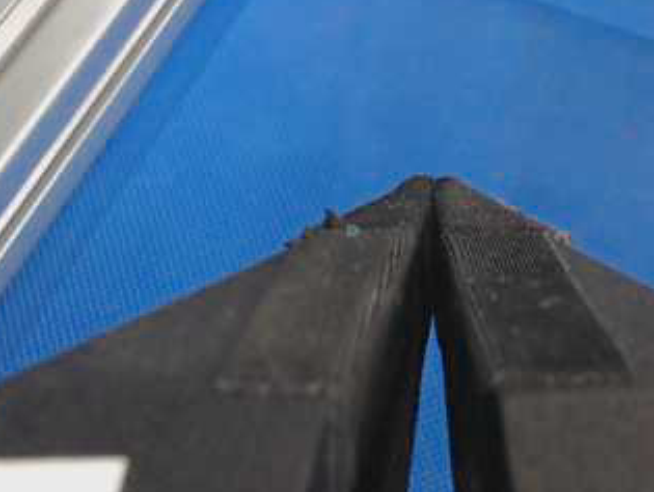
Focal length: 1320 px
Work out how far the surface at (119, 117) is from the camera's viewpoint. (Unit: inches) 10.5
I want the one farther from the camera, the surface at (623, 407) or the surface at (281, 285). surface at (281, 285)
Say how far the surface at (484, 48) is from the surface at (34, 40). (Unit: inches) 3.7
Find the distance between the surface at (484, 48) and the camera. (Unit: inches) 11.0
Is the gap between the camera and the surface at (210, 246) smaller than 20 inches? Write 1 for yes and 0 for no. 1
